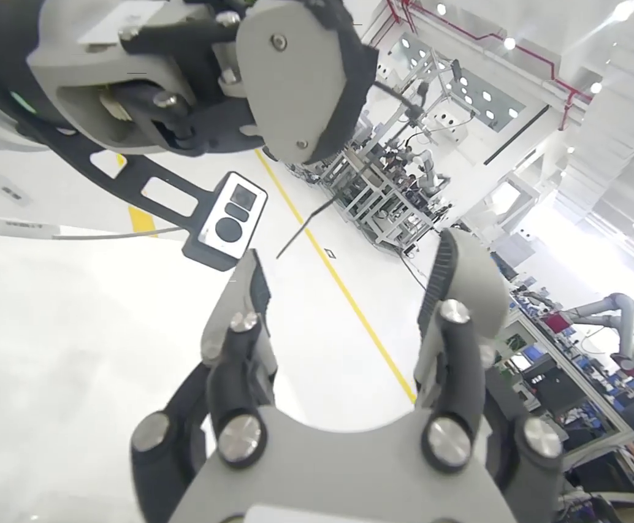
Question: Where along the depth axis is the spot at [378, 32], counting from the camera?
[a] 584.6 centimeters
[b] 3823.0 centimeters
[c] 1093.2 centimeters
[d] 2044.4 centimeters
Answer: [a] 584.6 centimeters

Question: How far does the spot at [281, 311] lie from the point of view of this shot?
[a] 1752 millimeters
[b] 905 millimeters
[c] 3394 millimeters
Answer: [a] 1752 millimeters

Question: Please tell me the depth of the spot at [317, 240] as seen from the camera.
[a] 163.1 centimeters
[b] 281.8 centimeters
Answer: [b] 281.8 centimeters

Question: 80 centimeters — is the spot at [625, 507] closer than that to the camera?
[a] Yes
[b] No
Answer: [b] No

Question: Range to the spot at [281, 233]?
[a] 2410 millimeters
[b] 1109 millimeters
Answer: [a] 2410 millimeters

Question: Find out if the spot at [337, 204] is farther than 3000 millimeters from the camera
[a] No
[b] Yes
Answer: [b] Yes

